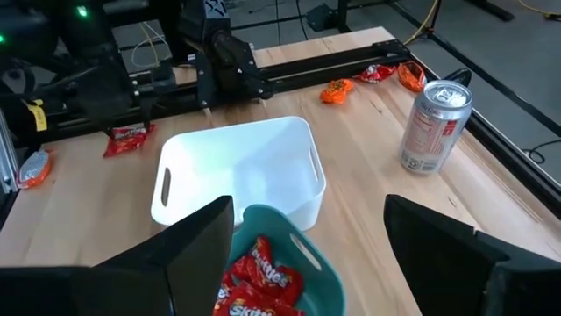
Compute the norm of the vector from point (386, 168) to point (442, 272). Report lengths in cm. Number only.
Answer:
37.0
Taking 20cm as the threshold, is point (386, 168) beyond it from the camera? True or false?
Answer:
true
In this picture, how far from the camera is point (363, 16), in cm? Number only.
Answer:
267.5
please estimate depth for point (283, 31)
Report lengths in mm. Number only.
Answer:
2592
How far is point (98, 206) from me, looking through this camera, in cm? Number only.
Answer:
41.5
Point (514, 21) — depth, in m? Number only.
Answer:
2.421
